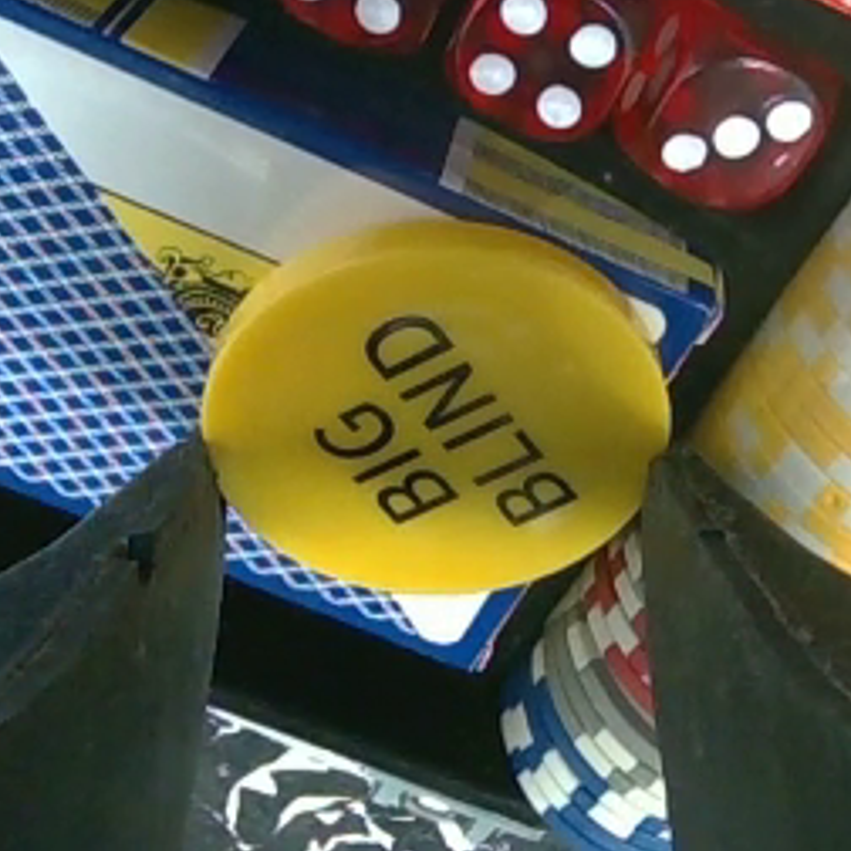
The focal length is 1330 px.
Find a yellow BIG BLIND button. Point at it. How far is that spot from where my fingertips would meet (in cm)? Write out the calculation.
Where the fingertips would meet: pixel (434, 480), depth ≈ 14.9 cm
Yellow BIG BLIND button: pixel (433, 393), depth ≈ 13.6 cm
Forward = object depth - fingertip depth = 13.6 - 14.9 = -1.3 cm
Right of the fingertips ≈ 0.0 cm
Down from the fingertips ≈ -1.1 cm
Straight-line distance = √(forward² + right² + down²) = √((-1.3)² + 0.0² + (-1.1)²) = 1.7 cm
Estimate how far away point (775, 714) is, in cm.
8.4
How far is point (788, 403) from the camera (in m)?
0.138
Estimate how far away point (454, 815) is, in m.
0.247
